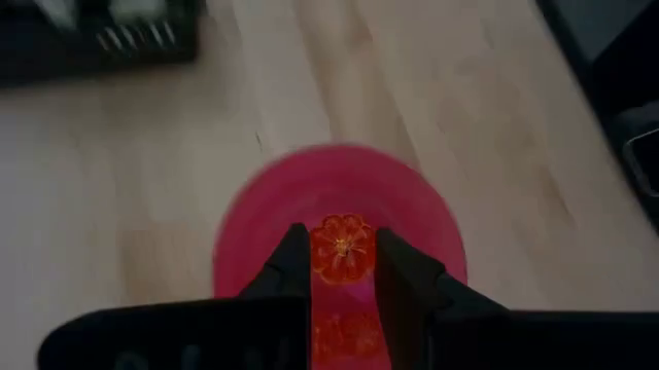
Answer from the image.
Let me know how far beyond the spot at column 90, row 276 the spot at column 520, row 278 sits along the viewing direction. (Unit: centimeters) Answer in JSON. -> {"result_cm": 2.9}
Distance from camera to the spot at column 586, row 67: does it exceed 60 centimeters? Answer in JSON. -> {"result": false}
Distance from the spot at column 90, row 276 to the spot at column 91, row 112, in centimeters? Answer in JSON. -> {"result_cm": 10.2}
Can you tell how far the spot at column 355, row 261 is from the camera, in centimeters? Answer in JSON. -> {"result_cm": 10.7}
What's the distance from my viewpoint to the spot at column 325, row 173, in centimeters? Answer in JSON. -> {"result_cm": 20.9}
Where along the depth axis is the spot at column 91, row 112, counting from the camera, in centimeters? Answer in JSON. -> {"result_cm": 20.9}
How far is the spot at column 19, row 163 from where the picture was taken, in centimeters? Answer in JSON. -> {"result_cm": 19.5}
